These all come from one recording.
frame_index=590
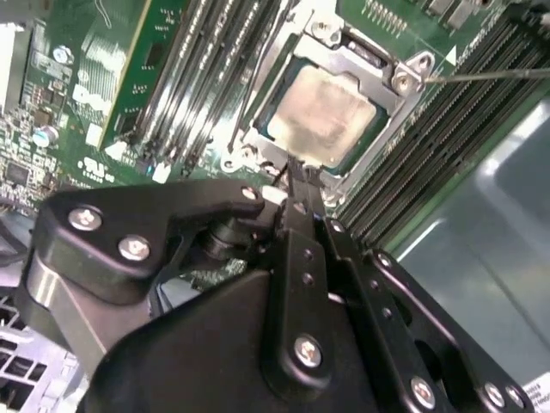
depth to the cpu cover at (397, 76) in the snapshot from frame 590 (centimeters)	16
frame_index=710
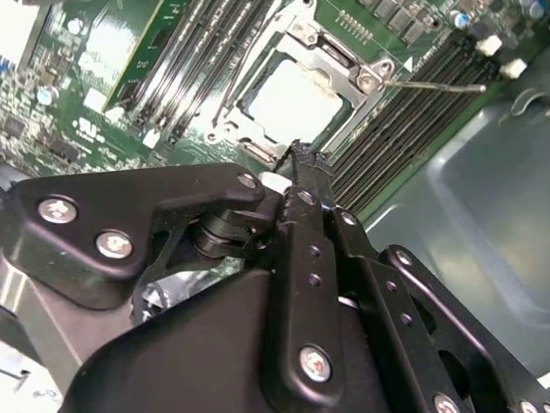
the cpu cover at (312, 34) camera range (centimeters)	20
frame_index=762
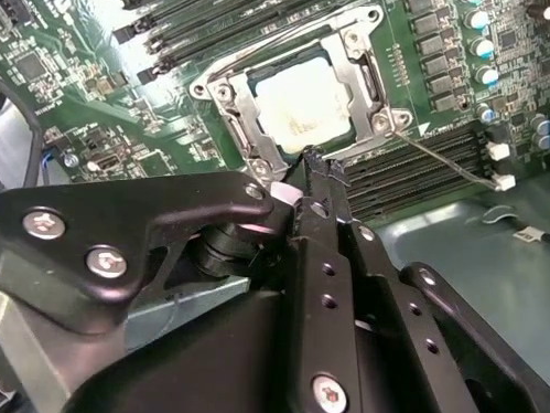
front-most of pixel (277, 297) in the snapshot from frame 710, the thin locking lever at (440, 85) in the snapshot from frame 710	pixel (277, 297) in the snapshot from frame 710
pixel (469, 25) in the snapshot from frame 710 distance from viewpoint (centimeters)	20
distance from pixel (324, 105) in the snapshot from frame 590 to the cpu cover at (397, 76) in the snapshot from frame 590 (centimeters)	4
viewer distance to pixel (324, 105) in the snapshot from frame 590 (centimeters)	16
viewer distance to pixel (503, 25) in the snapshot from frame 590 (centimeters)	15
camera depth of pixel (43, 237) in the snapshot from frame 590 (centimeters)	6
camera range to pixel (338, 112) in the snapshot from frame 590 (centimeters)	16
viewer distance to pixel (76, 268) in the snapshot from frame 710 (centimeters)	6
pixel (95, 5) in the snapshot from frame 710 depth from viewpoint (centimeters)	20
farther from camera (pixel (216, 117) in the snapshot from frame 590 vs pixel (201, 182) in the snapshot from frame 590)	pixel (216, 117) in the snapshot from frame 590
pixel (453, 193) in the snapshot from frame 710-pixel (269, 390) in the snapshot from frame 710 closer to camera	pixel (269, 390) in the snapshot from frame 710
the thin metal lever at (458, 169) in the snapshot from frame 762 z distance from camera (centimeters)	24
